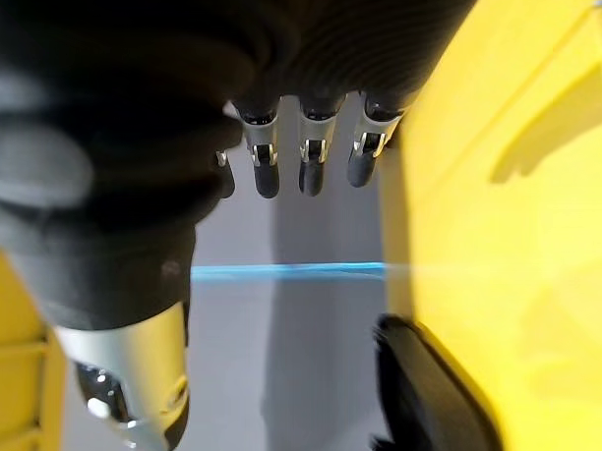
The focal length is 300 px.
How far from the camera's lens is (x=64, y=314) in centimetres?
6.0

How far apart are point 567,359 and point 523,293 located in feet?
0.123

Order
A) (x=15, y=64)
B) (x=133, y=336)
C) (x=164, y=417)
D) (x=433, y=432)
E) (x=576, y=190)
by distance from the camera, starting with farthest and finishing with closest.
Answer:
(x=433, y=432) → (x=576, y=190) → (x=164, y=417) → (x=133, y=336) → (x=15, y=64)

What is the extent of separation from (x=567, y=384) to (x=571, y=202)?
0.270 feet

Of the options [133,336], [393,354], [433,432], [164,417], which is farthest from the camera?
[393,354]

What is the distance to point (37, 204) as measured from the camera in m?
0.045

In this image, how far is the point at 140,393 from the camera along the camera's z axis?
0.080m

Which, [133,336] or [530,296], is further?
[530,296]

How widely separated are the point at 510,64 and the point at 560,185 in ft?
0.301

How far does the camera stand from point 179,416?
95 millimetres

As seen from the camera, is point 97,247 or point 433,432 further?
point 433,432

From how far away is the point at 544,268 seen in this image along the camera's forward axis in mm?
154

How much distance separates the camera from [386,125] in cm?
12.1

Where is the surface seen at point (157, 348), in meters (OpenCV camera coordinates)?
(-0.038, 0.032, 0.075)

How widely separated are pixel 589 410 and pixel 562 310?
1.64 inches

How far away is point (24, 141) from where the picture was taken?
0.040 meters

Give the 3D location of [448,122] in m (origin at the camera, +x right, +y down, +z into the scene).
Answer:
(0.135, -0.095, 0.283)

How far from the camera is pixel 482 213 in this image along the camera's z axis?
0.218 metres

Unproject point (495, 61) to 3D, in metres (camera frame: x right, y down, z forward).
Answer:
(0.131, -0.111, 0.209)

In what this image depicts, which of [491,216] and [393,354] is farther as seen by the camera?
[393,354]

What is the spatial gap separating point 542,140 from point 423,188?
7.28 inches

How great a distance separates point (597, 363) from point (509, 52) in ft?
0.590

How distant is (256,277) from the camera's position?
89.7 centimetres
